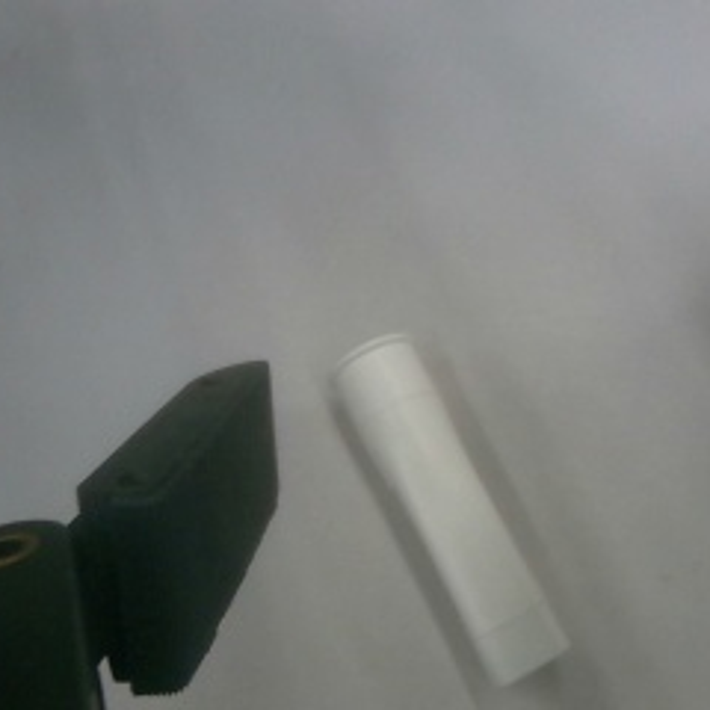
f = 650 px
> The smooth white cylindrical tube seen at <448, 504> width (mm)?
19 mm
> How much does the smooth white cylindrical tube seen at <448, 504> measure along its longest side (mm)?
88 mm
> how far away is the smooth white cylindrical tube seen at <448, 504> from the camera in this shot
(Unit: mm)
157 mm
